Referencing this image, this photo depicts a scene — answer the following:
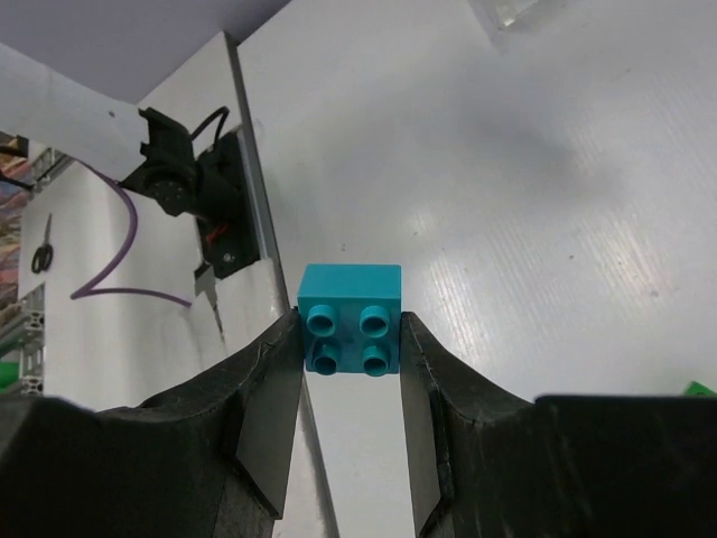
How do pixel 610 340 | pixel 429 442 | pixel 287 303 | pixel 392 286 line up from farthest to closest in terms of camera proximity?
pixel 287 303 → pixel 610 340 → pixel 392 286 → pixel 429 442

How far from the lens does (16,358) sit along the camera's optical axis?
78.4 centimetres

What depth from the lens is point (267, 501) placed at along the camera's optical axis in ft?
0.297

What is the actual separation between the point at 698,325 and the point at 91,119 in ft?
1.684

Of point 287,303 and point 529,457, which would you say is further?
point 287,303

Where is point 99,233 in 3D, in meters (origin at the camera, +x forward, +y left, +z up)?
(0.736, 0.453, 0.056)

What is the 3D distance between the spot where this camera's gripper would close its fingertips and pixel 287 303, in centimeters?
36.0

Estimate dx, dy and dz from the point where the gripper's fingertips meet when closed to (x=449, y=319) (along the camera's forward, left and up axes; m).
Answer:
(0.243, -0.079, -0.029)

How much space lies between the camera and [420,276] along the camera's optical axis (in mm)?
417

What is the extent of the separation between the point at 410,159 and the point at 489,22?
0.158 metres

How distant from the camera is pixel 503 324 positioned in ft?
1.208

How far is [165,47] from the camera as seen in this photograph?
2.209 ft

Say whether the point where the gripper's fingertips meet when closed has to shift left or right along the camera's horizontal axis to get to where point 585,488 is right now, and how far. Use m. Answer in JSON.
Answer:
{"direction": "right", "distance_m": 0.020}

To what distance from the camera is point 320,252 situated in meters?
0.485

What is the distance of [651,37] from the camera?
35.9 cm

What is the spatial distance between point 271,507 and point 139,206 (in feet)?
2.317

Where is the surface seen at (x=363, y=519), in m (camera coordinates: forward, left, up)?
(0.391, 0.003, -0.226)

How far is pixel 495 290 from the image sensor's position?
0.378 m

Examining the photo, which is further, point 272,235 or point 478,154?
point 272,235

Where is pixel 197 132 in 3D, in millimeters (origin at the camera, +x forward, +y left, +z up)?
(599, 232, 183)

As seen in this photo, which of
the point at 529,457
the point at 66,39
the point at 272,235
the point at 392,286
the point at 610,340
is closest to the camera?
the point at 529,457

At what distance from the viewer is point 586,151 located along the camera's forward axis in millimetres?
365

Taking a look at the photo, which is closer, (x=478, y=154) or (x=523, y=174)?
(x=523, y=174)

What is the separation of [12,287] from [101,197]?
56.43 inches

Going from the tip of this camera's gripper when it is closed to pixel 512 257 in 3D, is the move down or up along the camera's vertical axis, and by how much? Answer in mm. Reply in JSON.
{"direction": "up", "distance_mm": 27}

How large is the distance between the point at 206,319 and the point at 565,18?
0.509m

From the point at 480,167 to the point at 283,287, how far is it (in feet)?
0.823
